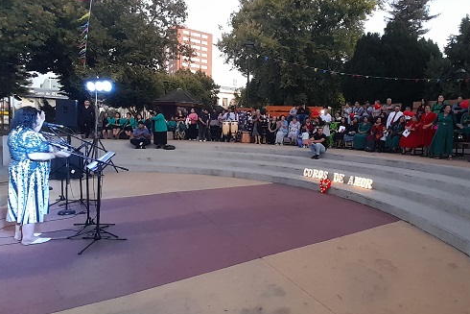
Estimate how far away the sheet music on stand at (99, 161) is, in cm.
458.8
